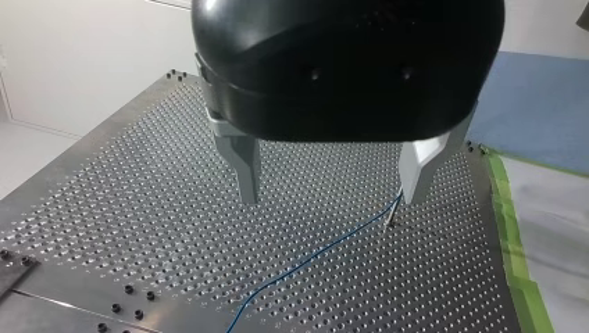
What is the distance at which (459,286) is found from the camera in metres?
0.649

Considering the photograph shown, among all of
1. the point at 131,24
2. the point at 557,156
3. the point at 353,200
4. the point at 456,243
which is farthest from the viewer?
the point at 131,24

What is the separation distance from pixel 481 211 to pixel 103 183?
692mm

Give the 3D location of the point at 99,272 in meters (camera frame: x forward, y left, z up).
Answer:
(0.562, 0.265, -0.123)

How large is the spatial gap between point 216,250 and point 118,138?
1.149ft

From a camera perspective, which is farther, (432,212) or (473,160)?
(473,160)

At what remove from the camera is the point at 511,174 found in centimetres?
96.8

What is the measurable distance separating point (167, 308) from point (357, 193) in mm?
409

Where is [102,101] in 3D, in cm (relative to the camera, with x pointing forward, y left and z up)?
(177.1, 82.4, 32.5)

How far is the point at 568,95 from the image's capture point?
4.077ft

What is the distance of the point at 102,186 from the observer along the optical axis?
0.698m

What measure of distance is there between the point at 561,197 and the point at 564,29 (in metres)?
0.809

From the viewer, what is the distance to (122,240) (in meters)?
0.612

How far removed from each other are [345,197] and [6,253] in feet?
1.732

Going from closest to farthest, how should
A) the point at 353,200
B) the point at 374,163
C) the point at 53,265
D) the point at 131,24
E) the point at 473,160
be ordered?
the point at 53,265 → the point at 353,200 → the point at 374,163 → the point at 473,160 → the point at 131,24

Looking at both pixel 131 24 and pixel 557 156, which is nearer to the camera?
pixel 557 156

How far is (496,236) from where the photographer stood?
0.766m

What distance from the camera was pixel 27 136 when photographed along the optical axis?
1891mm

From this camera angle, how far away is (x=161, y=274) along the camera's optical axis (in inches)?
22.68

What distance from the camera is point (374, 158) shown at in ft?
3.006

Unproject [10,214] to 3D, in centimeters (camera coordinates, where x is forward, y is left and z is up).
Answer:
(61.5, 42.0, -5.0)

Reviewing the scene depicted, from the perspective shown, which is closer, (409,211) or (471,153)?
(409,211)

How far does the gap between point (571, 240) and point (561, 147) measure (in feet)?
1.359
